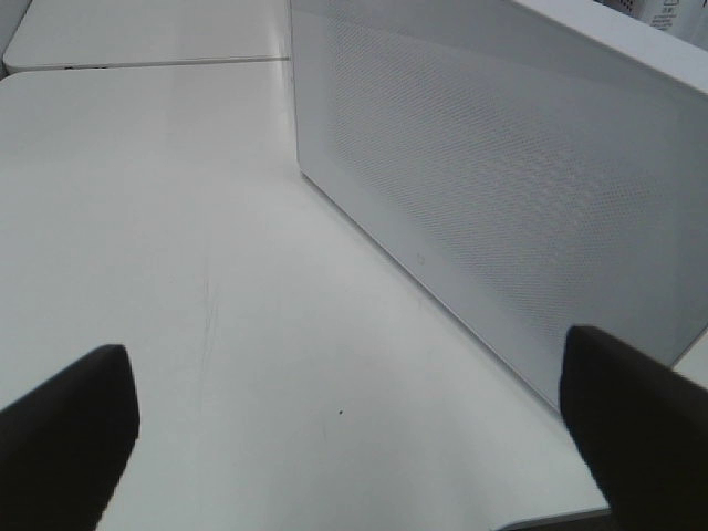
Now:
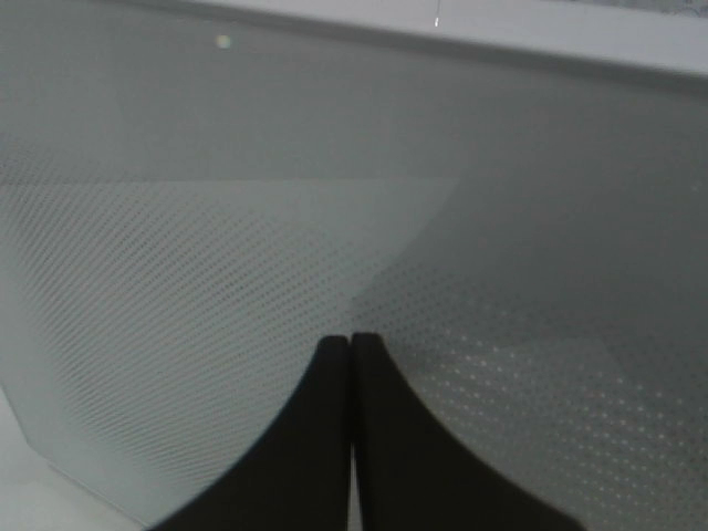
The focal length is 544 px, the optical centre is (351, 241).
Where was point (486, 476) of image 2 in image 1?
on the gripper
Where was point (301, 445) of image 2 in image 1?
on the gripper
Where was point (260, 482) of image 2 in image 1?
on the gripper
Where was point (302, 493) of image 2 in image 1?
on the gripper
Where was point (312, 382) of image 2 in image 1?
on the gripper
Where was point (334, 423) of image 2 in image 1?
on the gripper
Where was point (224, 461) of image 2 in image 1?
[404, 161]
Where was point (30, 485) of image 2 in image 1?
[288, 180]
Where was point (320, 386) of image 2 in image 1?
on the gripper
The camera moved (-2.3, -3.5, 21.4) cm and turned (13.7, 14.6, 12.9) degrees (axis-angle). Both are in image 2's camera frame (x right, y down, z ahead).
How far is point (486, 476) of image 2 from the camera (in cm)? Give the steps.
Match in image 1: it moves with the camera, so can't triangulate
Depth ≈ 6.8 cm
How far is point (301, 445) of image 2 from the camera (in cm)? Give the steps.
Match in image 1: it moves with the camera, so can't triangulate
Depth ≈ 7.7 cm
